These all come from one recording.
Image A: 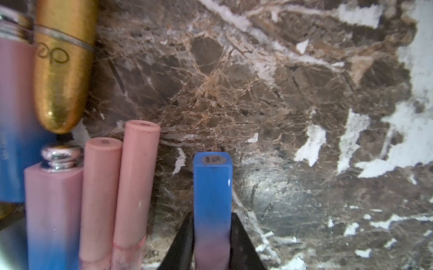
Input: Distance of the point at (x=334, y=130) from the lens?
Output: 3.6 in
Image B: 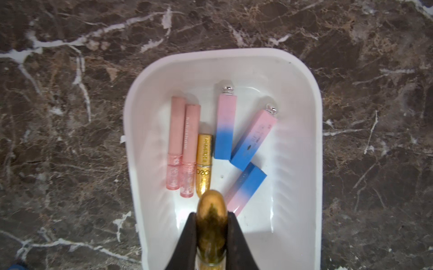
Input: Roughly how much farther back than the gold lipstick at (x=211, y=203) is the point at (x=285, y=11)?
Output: 3.7 in
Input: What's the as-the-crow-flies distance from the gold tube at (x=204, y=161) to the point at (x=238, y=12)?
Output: 6.6 in
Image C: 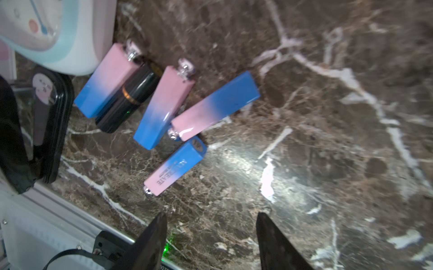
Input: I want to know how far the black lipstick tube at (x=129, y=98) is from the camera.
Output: 4.9 in
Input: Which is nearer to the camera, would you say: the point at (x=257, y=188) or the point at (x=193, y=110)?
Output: the point at (x=193, y=110)
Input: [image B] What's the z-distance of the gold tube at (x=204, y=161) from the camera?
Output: 6.9 in
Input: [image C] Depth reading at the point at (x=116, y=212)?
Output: 8.2 in
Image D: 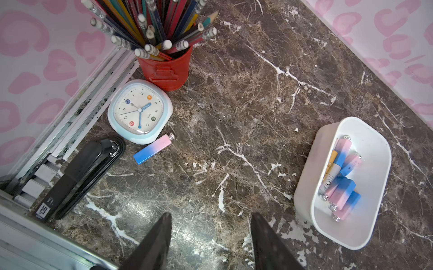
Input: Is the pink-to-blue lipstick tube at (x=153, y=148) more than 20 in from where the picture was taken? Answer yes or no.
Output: no
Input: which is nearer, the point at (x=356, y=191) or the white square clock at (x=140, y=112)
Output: the white square clock at (x=140, y=112)
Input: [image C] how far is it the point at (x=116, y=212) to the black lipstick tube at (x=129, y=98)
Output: 6.6 in
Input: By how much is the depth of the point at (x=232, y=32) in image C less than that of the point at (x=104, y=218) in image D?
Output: 6.4 in
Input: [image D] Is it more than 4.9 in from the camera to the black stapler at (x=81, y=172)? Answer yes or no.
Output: yes
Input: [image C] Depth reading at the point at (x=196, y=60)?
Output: 4.8 in
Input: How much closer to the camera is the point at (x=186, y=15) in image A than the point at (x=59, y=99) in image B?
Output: 4.1 in
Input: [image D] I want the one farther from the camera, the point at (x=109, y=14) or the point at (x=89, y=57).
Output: the point at (x=89, y=57)
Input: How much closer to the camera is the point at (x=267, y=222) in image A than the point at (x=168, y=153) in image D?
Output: 7.9 in
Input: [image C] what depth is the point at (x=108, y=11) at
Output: 4.4 in
